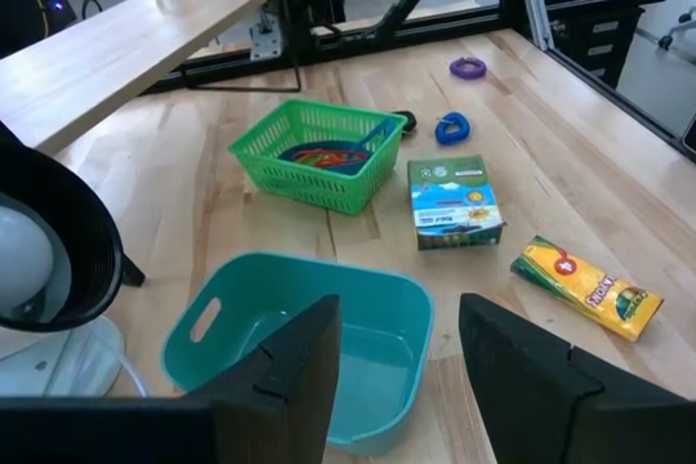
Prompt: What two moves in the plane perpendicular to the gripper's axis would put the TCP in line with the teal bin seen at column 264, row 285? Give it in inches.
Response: Left by 3.3in, then down by 3.3in

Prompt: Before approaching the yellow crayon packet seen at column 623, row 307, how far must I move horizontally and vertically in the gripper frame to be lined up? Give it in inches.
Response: Right by 6.4in, then down by 3.3in

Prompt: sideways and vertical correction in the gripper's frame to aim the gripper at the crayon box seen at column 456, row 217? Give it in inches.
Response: Right by 2.6in, then down by 1.9in

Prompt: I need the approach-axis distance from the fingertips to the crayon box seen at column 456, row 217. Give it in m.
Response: ~0.237m

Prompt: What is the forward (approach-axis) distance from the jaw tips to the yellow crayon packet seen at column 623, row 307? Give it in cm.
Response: ~15.0cm

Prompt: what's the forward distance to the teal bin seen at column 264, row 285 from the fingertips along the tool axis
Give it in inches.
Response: ~7.1in

